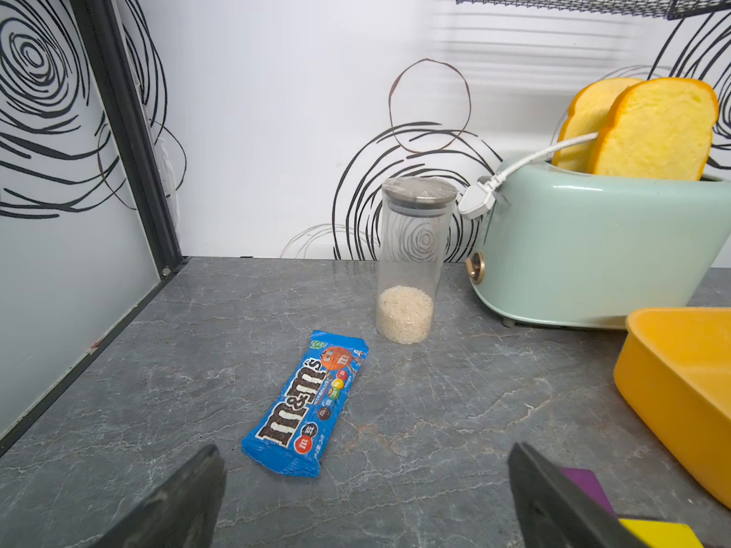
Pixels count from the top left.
measured depth of the candy packet near (x=307, y=403): 252 millimetres
camera depth of the spot at pixel (x=332, y=76): 436 millimetres
the spot at pixel (x=510, y=141) vs the spot at pixel (x=648, y=387) nearer camera: the spot at pixel (x=648, y=387)
the spot at pixel (x=196, y=317) range from camera: 359 millimetres
the candy packet near (x=307, y=403) to the spot at pixel (x=196, y=317) straight line: 192 millimetres
dist the spot at pixel (x=648, y=387) to the spot at pixel (x=187, y=88): 619 millimetres
